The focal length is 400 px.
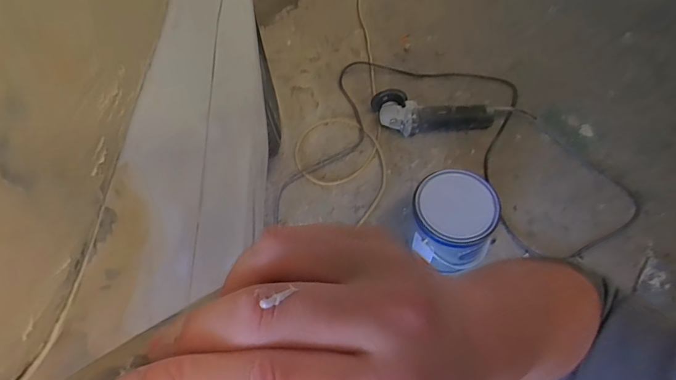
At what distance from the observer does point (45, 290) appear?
147mm

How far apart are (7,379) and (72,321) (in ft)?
0.104

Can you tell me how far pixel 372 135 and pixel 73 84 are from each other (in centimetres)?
88.0

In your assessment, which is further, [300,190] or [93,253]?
[300,190]

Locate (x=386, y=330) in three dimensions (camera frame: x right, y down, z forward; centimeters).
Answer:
(1.5, 4.4, 12.5)

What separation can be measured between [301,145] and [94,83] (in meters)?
0.848

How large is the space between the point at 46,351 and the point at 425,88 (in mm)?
1033

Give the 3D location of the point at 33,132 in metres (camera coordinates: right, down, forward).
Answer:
(-0.110, -0.021, 0.145)

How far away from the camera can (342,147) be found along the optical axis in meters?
1.016

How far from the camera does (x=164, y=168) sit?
24.7cm

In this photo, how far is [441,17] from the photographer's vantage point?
48.32 inches

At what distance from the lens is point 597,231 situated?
2.830ft

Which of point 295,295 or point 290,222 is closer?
point 295,295

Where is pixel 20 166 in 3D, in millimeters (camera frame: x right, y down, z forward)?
(-109, -8, 138)

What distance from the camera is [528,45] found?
3.709 feet

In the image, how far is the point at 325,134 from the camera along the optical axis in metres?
1.039

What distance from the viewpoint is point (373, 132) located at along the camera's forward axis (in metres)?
1.023

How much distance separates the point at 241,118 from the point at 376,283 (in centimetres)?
32.3

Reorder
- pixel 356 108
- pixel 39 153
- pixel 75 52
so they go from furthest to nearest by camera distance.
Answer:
pixel 356 108 → pixel 75 52 → pixel 39 153

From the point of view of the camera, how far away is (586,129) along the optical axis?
97.1 cm

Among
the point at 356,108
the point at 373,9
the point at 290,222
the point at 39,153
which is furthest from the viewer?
the point at 373,9

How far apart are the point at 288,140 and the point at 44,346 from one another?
0.914 m

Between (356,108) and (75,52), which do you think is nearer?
(75,52)
